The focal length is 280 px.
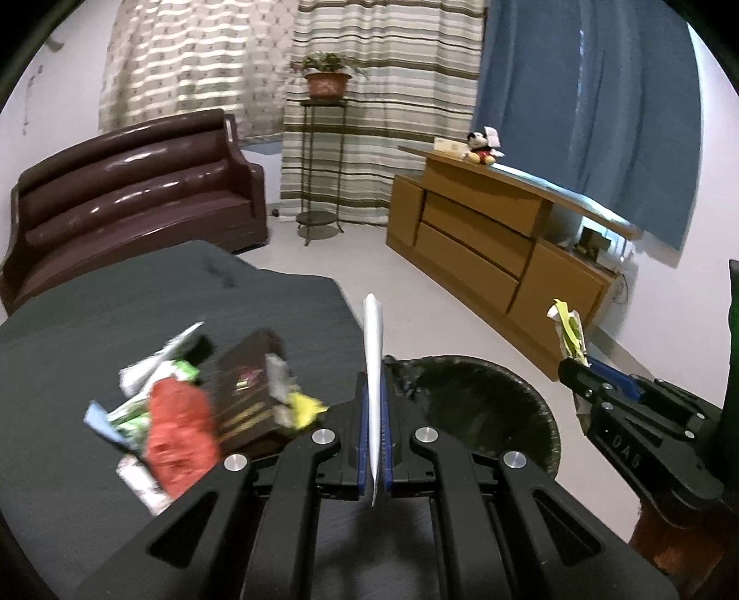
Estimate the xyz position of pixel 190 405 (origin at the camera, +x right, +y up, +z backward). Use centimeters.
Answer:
(-10.0, -5.1, -12.5)

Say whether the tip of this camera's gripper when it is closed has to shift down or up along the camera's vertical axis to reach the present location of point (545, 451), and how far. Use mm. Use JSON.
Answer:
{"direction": "down", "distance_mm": 143}

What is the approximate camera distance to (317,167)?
5.923 ft

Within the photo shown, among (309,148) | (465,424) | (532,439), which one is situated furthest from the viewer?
(309,148)

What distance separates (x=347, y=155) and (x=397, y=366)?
6.049 ft

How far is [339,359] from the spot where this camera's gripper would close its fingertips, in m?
0.110

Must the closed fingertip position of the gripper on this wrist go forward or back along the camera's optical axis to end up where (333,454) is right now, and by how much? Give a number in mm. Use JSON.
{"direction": "back", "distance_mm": 58}

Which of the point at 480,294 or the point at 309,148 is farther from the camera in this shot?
the point at 309,148

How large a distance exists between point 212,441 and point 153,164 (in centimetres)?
210.7

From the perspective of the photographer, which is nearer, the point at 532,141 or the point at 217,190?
the point at 532,141

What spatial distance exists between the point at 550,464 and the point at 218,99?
2486 mm

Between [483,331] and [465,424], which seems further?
[483,331]

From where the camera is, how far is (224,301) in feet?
0.945

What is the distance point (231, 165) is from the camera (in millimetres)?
1560

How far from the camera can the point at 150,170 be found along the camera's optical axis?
1287mm

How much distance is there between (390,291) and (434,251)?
0.316 meters

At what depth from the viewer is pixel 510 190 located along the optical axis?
910mm

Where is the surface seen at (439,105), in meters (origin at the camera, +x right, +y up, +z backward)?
(0.428, 1.363, -1.492)

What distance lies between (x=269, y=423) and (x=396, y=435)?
8.0 cm

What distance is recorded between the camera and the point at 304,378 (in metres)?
0.216

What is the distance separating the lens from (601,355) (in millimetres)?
1147

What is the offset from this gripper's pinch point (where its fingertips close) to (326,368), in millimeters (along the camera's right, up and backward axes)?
(-40, -12, -96)

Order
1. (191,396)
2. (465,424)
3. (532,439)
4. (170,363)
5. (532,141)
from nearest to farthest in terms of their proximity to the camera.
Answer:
(191,396) < (170,363) < (532,439) < (465,424) < (532,141)

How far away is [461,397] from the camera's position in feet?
1.287

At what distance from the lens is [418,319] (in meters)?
1.266

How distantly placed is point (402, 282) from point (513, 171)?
884 mm

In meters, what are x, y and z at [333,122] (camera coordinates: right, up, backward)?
(-0.281, 1.272, -1.603)
